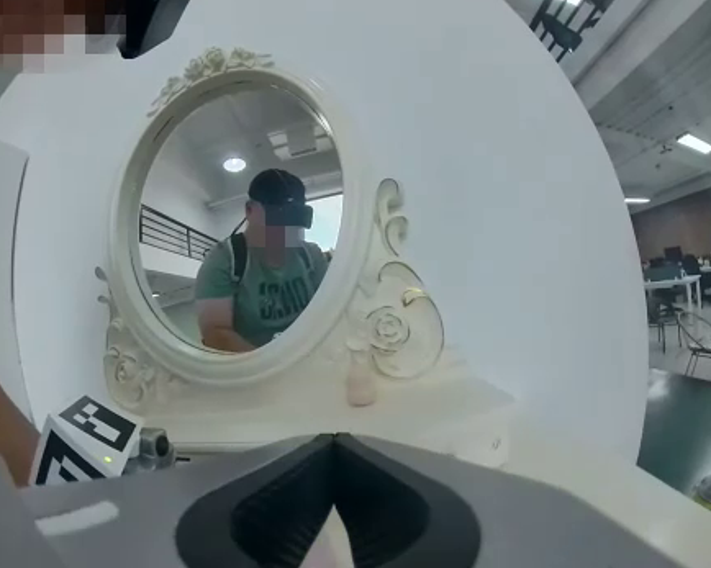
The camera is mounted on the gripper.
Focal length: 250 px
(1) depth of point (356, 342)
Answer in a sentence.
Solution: By my estimate, point (356, 342) is 35.6 cm from the camera.
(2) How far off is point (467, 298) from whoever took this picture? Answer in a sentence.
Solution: By my estimate, point (467, 298) is 37.3 cm from the camera.
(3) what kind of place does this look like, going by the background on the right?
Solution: it looks like a big indoor office or workshop space with tables, chairs and ceiling lights.
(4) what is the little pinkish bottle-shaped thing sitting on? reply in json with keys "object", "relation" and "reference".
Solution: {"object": "pinkish bottle-shaped thing", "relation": "on", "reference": "white dressing table"}
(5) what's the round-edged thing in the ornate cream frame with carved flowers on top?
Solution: an oval mirror
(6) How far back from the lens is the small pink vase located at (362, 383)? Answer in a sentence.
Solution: From the viewpoint of this photo, the small pink vase located at (362, 383) is 34.5 cm away.
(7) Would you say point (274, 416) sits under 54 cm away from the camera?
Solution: yes
